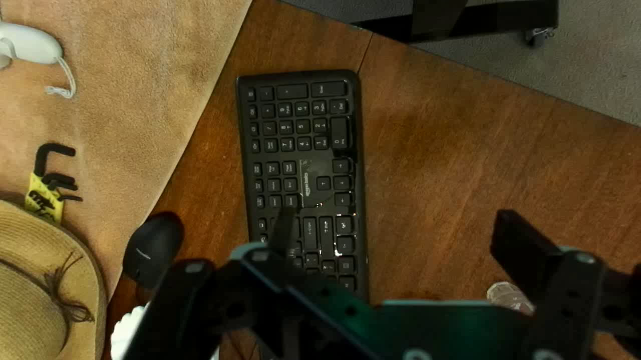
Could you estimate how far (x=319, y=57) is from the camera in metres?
0.403

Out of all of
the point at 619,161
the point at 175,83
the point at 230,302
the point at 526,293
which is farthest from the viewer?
the point at 175,83

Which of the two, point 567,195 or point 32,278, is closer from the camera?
point 567,195

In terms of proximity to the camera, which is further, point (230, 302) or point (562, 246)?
point (562, 246)

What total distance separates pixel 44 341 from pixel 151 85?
1.144 feet

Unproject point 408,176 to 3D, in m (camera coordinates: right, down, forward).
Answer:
(0.093, -0.005, 0.404)

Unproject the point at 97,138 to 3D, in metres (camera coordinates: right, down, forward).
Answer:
(-0.290, -0.056, 0.472)

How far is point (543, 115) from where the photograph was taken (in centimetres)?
36.7

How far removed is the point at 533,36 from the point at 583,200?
0.829 metres

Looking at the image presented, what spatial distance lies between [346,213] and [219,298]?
30.8 cm

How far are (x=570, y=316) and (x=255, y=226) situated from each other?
0.373 metres

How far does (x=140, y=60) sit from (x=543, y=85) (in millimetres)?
1035

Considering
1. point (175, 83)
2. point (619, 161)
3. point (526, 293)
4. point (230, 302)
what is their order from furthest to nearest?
point (175, 83) > point (619, 161) > point (526, 293) > point (230, 302)

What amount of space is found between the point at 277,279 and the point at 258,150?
0.327 m

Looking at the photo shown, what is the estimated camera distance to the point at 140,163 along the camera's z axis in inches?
18.36

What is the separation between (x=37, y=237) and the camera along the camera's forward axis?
477 mm

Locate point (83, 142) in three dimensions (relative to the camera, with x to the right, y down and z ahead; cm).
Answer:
(-31.2, -5.1, 47.7)

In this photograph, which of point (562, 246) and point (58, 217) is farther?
point (58, 217)

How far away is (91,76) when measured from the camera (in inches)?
18.20

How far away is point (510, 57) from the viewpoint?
1.039 meters

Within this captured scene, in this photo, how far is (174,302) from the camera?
3.66 inches

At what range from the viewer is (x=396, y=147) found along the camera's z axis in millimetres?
401

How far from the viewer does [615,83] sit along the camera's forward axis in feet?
3.282
